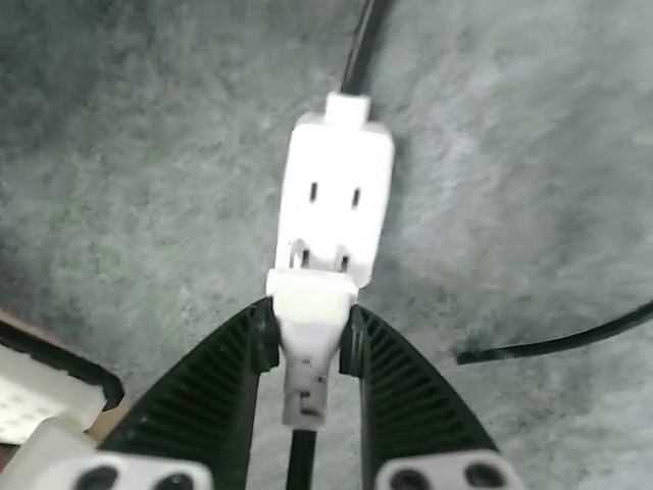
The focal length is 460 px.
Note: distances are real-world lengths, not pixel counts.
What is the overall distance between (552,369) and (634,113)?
0.097m

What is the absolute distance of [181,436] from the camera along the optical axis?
8.2 centimetres

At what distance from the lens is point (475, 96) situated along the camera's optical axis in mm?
132

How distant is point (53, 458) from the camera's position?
0.165 metres

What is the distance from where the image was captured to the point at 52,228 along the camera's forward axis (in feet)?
0.525

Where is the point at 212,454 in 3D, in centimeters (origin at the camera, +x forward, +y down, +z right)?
(8.0, 3.6, -2.2)

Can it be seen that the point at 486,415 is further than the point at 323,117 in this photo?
Yes

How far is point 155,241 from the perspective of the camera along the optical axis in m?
0.160

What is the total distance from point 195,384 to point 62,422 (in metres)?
0.121

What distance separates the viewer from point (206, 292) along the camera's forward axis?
6.68 inches

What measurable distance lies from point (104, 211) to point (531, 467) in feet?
0.668

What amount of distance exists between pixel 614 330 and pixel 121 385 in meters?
0.194

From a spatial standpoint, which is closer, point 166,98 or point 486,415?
point 166,98

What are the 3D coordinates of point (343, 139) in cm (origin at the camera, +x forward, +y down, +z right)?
(12.2, -2.8, 0.2)

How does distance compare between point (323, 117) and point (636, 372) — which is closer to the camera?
point (323, 117)

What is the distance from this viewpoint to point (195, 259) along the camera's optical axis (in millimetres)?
163

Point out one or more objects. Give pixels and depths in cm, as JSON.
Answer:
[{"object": "desk", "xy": [123, 153], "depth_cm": 14.6}, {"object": "white two-prong plug", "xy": [308, 296], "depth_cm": 12.3}, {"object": "outlet socket", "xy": [337, 188], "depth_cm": 12.6}]

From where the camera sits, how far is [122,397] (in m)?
0.198
